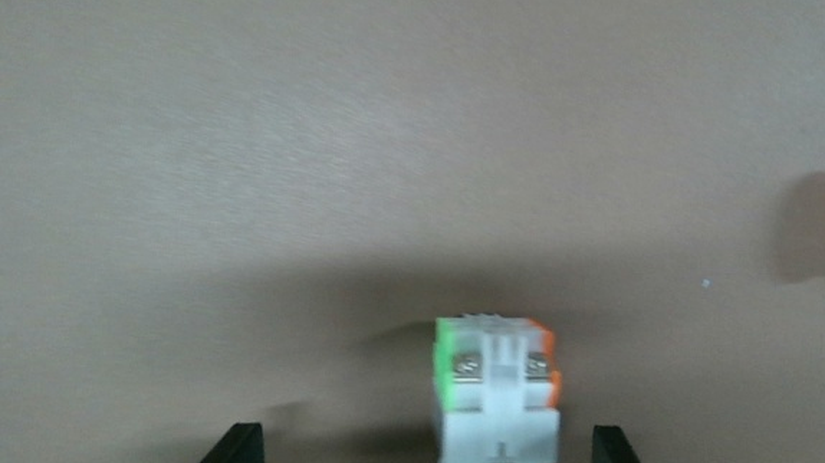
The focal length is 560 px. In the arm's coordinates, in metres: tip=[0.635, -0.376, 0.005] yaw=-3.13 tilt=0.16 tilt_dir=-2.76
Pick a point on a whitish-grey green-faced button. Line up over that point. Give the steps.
Whitish-grey green-faced button: pixel (496, 429)
Spot straight below the gripper: (429, 438)
Offset right in the picture ~ 0.015 m
Offset up in the picture ~ 0.011 m
Picture right, in the arm's axes = (cos(yaw), sin(yaw)) = (cos(-3.13), sin(-3.13)) = (-1.000, -0.012)
Picture up, in the arm's axes = (-sin(yaw), cos(yaw)) = (0.012, -1.000)
Move = offset right * picture right + offset up * picture up = 0.015 * (-1.000, -0.012) + 0.011 * (0.012, -1.000) = (-0.015, -0.011) m
New position = tip + move = (0.635, -0.376) + (-0.015, -0.011) = (0.620, -0.387) m
Length of the move = sqrt((-0.015)**2 + (-0.011)**2) = 0.019 m
Lined up already (within 0.02 m)? 0.019 < 0.02, so yes
